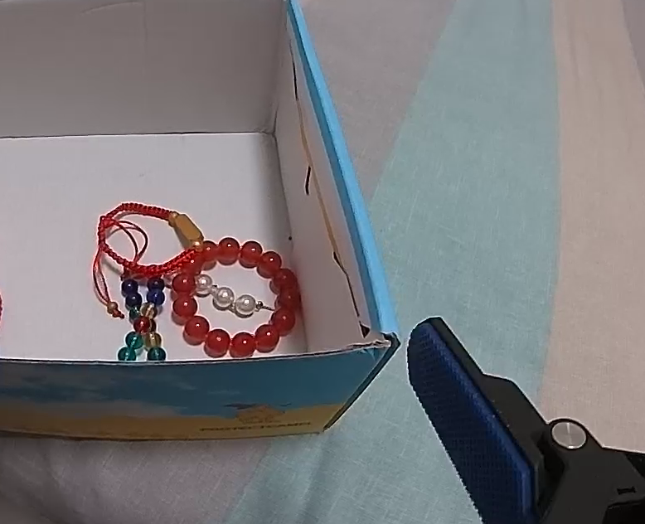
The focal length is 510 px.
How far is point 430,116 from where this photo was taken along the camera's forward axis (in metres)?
0.426

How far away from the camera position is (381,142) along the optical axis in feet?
1.292

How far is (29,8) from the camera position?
250mm

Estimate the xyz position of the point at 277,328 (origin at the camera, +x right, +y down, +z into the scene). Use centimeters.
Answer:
(-2.4, 3.7, 28.1)

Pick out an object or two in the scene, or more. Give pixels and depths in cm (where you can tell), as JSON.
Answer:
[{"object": "striped bed", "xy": [568, 225], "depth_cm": 37.6}, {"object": "gold bead", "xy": [145, 241], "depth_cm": 30.5}, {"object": "red bead bracelet", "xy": [236, 308]}]

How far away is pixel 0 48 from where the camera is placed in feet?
0.871

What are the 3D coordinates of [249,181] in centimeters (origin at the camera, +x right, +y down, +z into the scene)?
(-5.0, -5.5, 34.5)

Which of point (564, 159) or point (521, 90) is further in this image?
point (521, 90)

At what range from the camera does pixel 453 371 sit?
0.095 metres

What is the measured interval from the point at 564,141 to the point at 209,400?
1.351ft

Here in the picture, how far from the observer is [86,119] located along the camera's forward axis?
331 millimetres

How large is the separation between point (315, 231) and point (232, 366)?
10.8 centimetres

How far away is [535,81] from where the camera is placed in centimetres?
50.5

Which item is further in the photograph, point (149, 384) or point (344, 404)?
point (344, 404)

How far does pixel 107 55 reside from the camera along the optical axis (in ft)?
0.962

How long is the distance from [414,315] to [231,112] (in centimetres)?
19.0

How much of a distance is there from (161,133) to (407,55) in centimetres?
26.8
